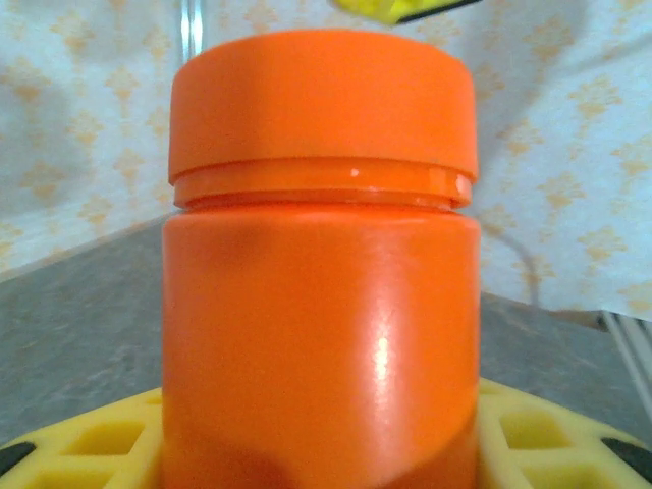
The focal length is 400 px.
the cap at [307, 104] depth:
5.1 cm.
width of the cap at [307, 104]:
2.0 cm.
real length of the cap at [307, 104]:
4.8 cm.
